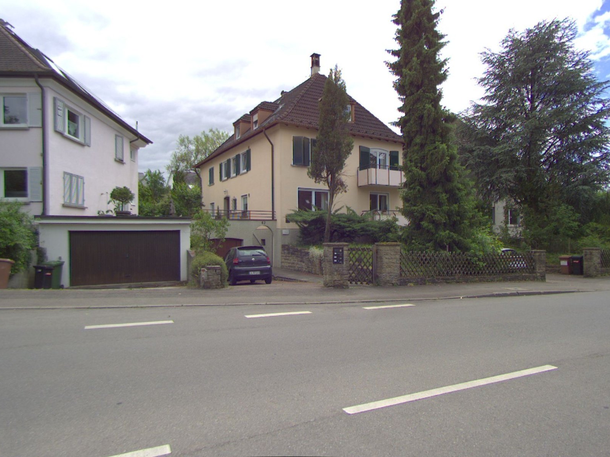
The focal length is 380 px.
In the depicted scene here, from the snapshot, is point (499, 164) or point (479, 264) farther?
point (499, 164)

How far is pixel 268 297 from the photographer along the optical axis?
31.5 feet

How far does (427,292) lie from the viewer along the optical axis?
1102 cm

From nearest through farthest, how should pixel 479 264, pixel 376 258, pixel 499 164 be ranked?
pixel 376 258 < pixel 479 264 < pixel 499 164

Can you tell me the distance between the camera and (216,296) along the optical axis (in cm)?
940

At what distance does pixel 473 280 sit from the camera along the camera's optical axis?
43.9 ft

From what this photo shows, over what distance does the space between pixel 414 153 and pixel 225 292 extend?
31.1ft

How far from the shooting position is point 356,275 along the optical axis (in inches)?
501

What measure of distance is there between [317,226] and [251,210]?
5110mm

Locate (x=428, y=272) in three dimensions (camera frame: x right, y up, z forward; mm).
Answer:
(4298, -1484, 13201)

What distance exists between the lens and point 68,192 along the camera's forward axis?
16000 millimetres

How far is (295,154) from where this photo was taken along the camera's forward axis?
69.6 ft

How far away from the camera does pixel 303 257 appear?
60.3 feet

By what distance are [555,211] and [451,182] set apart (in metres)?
11.5

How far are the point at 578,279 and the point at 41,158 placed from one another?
71.5 feet

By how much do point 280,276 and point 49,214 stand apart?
9.27 metres

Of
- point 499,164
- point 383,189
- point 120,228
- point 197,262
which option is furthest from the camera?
point 499,164

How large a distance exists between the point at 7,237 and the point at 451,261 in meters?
14.6

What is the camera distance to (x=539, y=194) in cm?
2329

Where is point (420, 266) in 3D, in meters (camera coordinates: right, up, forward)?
(4.21, -1.32, 13.83)

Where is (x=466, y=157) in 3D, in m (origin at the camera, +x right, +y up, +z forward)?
(11.49, 4.89, 27.12)

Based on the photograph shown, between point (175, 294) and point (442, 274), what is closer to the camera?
point (175, 294)

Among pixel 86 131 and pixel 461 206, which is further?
pixel 86 131
